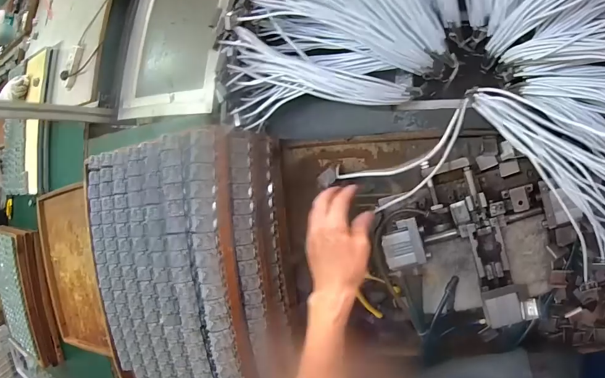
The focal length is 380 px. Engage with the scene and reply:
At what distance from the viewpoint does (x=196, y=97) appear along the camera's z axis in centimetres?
83.8

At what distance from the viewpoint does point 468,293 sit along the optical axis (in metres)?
0.521

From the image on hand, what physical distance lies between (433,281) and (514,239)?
0.458 ft

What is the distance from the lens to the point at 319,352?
401mm

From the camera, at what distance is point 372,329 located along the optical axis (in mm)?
639

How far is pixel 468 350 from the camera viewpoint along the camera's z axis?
1.839 feet

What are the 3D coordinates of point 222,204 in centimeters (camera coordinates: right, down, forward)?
(-11.9, 2.1, 55.6)

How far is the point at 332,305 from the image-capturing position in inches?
16.61

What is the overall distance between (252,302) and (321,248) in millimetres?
204

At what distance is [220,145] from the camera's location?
562 mm

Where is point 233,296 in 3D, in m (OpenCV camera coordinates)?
(-0.109, 0.157, 0.554)

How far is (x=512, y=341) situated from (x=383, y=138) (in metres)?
0.417

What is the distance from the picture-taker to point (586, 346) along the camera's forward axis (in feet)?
1.577

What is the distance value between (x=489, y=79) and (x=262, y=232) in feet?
1.599

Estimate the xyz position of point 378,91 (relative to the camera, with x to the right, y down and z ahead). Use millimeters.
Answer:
(114, -154, 577)

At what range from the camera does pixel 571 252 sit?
17.96 inches

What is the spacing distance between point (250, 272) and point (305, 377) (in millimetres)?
232
